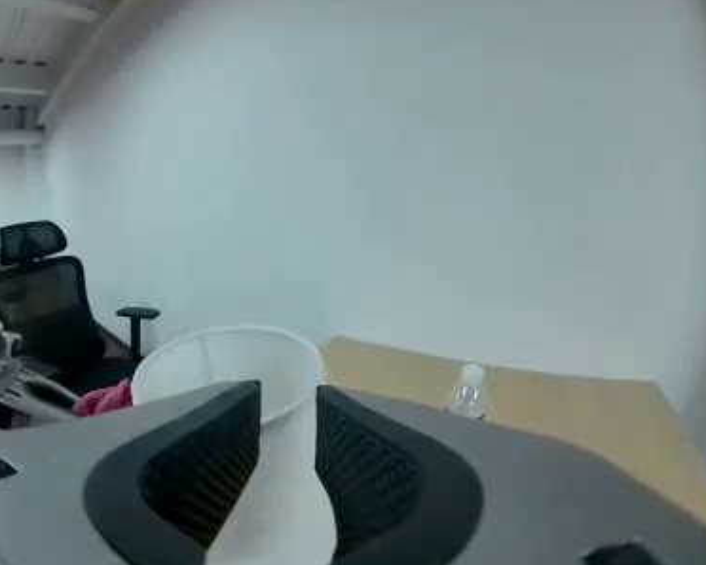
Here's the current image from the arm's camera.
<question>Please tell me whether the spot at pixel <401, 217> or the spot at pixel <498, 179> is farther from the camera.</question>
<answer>the spot at pixel <401, 217></answer>
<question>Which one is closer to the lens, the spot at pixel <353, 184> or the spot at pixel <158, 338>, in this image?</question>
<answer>the spot at pixel <353, 184></answer>
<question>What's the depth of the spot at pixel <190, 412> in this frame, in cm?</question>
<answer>7.6 cm</answer>
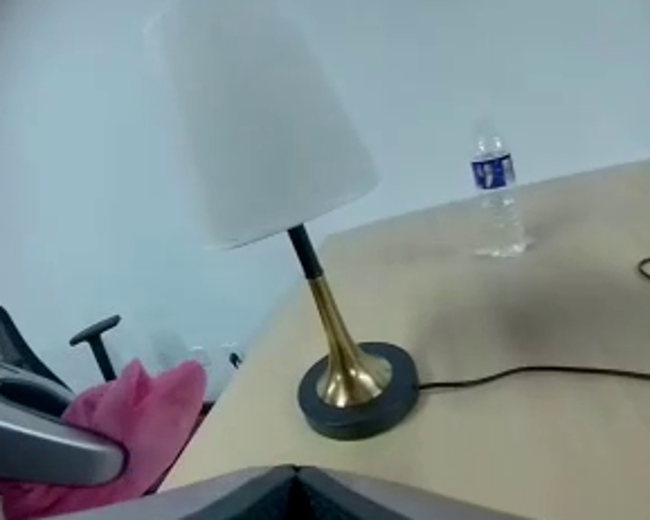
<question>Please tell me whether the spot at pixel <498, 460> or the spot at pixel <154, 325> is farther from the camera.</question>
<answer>the spot at pixel <154, 325></answer>
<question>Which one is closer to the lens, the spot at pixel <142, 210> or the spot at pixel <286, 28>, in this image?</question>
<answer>the spot at pixel <286, 28></answer>
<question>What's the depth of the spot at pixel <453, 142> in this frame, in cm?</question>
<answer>87.9 cm</answer>
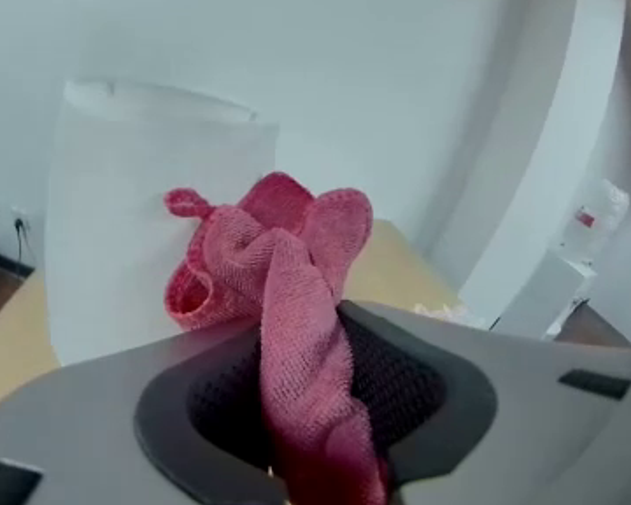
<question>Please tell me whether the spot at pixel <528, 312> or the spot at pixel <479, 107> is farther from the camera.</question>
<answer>the spot at pixel <528, 312></answer>
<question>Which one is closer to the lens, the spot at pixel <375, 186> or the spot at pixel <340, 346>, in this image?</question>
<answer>the spot at pixel <340, 346></answer>
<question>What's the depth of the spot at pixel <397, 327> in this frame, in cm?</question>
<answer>9.2 cm</answer>
